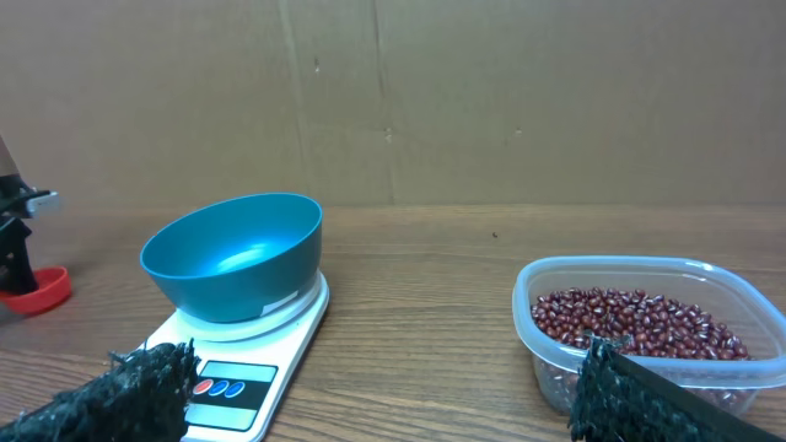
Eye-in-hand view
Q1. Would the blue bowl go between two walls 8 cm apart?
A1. no

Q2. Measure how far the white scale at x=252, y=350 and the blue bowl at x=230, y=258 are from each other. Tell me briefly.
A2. Straight line: 13.6 cm.

